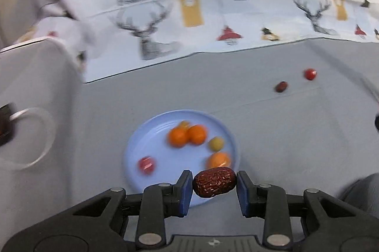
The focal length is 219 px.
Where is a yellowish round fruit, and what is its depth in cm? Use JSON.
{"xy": [215, 144], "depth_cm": 39.5}
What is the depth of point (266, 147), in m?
0.408
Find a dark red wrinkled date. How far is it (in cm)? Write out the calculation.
Pixel: (214, 182)
Endpoints: (210, 168), (218, 195)
Span in pixels = sqrt((218 - 210)^2 + (195 - 168)^2) = 28 px
True span ≈ 1.9 cm
Depth = focal length * true span / span in pixels = 219 * 1.9 / 28 = 14.9 cm
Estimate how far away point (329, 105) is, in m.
0.482
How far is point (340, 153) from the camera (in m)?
0.397
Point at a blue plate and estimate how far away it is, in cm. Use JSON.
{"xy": [140, 138], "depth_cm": 39.7}
